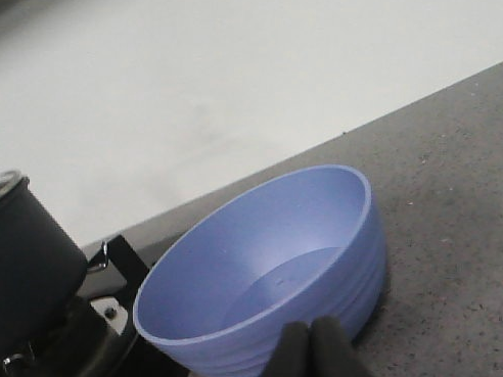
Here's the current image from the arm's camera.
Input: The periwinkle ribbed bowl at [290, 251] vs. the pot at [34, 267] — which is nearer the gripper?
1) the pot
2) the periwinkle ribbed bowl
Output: 2) the periwinkle ribbed bowl
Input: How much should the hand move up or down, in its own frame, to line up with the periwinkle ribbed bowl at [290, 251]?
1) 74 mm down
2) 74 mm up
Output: 1) 74 mm down
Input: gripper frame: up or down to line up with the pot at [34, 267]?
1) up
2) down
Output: 2) down
